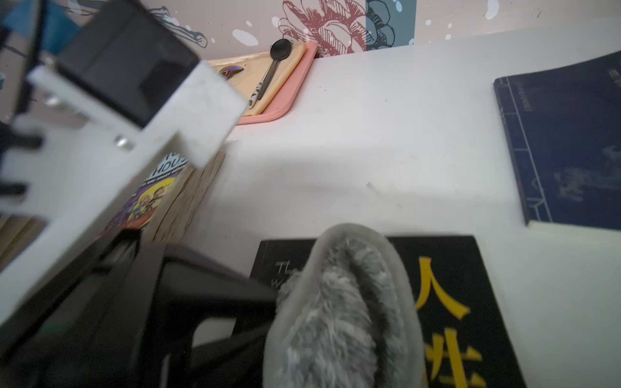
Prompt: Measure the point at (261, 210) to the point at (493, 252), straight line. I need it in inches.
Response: Approx. 6.8 in.

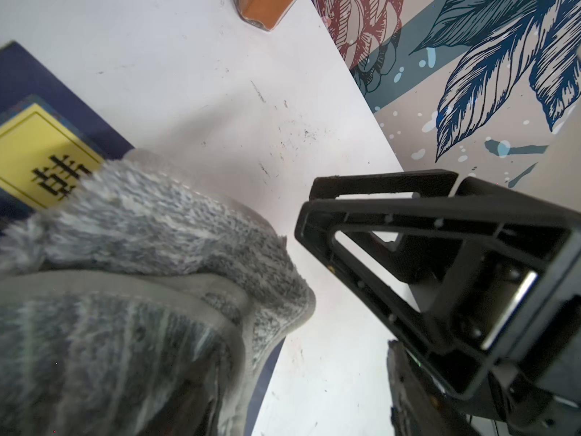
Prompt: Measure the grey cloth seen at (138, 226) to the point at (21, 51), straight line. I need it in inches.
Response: Approx. 3.7 in.

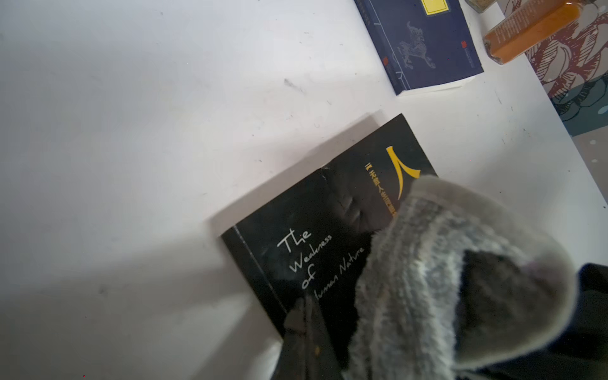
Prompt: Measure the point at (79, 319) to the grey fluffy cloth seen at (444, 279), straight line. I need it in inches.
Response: Approx. 5.1 in.

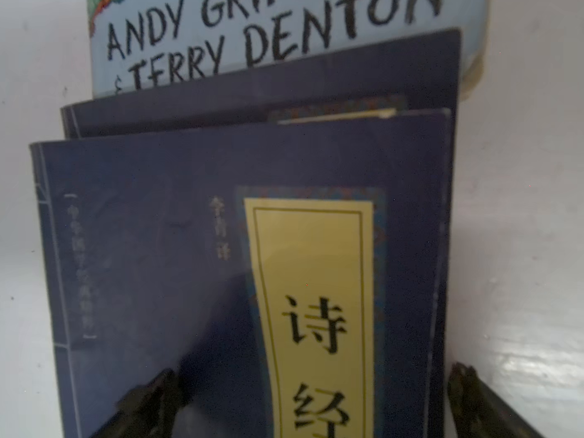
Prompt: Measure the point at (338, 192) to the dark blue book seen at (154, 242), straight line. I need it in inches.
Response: Approx. 2.5 in.

